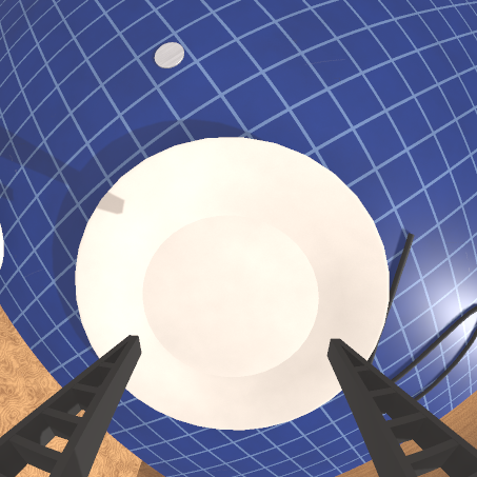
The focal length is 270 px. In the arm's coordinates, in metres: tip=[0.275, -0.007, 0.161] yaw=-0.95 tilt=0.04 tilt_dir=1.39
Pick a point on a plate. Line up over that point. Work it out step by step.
Plate: at (232, 280)
Going straight down, the gripper lands at: (239, 279)
Error right in the picture ≈ -0.006 m
Error up in the picture ≈ -0.001 m
Picture right, in the arm's axes = (cos(yaw), sin(yaw)) = (cos(-0.95), sin(-0.95)) = (0.582, -0.813)
Picture up, in the arm's axes = (-sin(yaw), cos(yaw)) = (0.813, 0.582)
Move = error right × picture right + error up × picture up = -0.006 × (0.582, -0.813) + (-0.001) × (0.813, 0.582) = (-0.004, 0.004) m
New position = tip + move = (0.275, -0.007) + (-0.004, 0.004) = (0.271, -0.003) m
Length of the move = √((-0.004)² + 0.004²) = 0.006 m
Lined up to begin with (within 0.02 m)? 0.006 < 0.02, so yes
